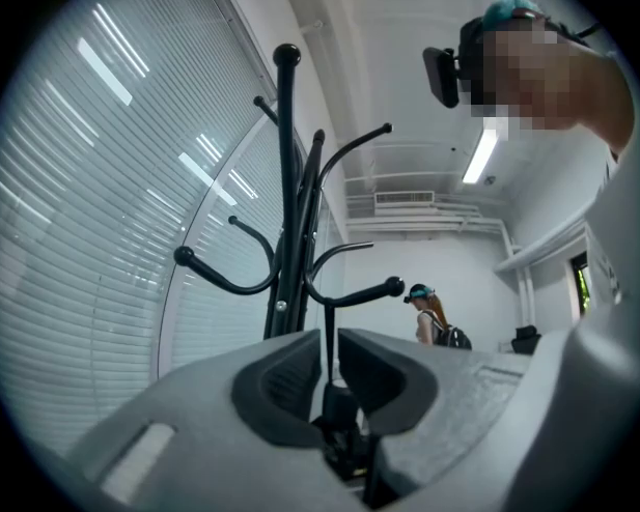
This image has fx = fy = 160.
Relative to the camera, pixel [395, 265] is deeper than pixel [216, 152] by 212.7 cm.
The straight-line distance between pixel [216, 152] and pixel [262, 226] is 37.7 cm.
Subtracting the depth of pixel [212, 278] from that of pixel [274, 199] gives 64.0 cm.
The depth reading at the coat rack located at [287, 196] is 16.5 cm.
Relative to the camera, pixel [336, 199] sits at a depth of 219.0 cm.
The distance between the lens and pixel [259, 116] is 63.6 cm.
